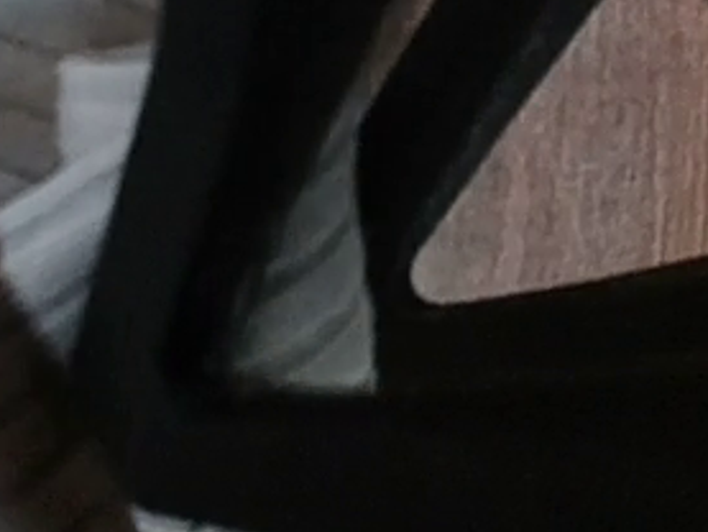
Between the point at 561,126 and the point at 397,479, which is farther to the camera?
the point at 561,126

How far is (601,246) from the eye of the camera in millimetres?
136

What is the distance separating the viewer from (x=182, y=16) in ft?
0.15

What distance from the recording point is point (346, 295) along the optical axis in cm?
7.2

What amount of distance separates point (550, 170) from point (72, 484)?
0.08 m

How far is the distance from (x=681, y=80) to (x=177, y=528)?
11.3 centimetres

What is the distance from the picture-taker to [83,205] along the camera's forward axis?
0.06 m

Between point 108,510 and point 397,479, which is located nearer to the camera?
point 397,479

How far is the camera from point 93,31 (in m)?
0.07

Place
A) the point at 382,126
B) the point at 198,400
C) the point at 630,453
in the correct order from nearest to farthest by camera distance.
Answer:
the point at 630,453 < the point at 198,400 < the point at 382,126

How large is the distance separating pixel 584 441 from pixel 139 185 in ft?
0.10

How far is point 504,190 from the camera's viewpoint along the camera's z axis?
118 millimetres

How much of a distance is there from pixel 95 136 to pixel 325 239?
0.02 m

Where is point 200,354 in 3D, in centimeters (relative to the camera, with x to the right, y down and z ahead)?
(-1.1, 0.6, 6.2)

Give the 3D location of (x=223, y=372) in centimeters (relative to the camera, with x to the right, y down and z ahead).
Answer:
(-1.0, 0.8, 6.4)

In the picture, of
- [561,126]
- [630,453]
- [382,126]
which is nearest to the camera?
[630,453]

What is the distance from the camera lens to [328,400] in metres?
0.05

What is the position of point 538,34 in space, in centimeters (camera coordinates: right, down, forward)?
(1.7, -2.1, 7.5)

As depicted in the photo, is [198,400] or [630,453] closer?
[630,453]

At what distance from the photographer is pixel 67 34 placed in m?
0.07

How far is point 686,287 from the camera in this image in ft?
0.24

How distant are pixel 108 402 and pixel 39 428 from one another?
0.049 ft

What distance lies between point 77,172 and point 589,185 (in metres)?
0.09
